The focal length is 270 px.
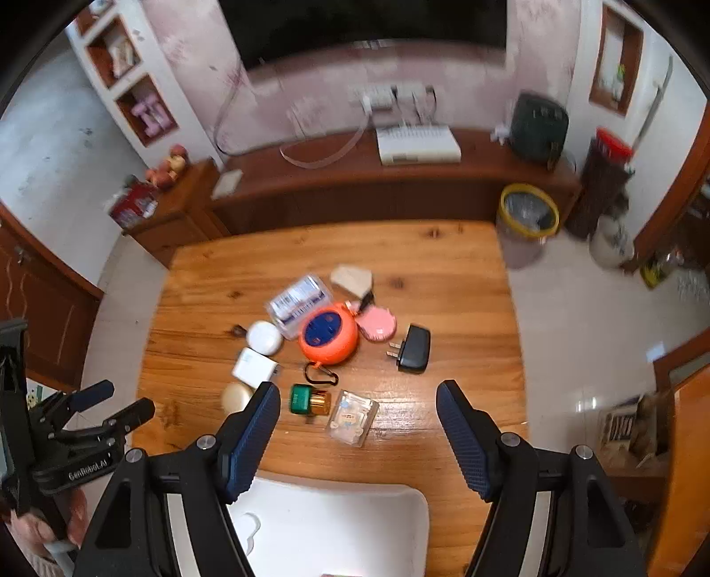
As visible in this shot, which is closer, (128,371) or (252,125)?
(252,125)

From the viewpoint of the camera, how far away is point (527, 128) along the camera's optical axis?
764mm

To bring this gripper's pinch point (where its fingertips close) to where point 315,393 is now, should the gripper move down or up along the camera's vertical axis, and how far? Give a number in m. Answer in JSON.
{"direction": "down", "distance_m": 0.059}

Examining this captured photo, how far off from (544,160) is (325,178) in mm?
936

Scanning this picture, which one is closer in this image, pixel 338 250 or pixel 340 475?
pixel 340 475

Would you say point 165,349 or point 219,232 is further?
point 219,232

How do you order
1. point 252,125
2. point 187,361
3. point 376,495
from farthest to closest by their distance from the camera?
point 252,125 > point 187,361 > point 376,495

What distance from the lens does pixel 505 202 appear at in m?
0.90

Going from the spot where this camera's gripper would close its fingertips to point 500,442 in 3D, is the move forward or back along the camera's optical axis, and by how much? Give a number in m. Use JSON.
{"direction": "back", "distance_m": 0.058}

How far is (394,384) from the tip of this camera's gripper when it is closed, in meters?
0.22

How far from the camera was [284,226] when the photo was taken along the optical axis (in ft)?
4.05

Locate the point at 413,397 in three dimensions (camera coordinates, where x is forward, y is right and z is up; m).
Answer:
(0.327, 0.067, -0.105)

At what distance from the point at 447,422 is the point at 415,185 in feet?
3.44

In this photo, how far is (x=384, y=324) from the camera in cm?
35.7

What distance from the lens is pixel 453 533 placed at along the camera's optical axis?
0.798 ft

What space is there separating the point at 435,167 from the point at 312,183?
479mm

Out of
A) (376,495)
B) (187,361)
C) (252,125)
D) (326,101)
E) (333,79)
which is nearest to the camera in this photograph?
(376,495)

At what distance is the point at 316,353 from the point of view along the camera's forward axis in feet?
1.05

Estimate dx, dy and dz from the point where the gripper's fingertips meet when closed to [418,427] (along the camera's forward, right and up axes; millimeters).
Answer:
(182, 72, -102)

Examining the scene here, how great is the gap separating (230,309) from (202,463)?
400mm

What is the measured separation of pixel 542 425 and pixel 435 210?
98.8 cm

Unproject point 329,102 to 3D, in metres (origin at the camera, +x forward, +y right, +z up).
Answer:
(0.967, -0.138, 0.961)

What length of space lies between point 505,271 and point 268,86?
1242 mm

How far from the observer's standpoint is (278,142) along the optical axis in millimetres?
1171

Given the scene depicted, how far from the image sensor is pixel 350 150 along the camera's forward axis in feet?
3.38

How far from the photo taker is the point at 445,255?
406mm

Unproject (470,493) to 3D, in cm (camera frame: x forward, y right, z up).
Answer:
(26.4, 13.7, -22.0)
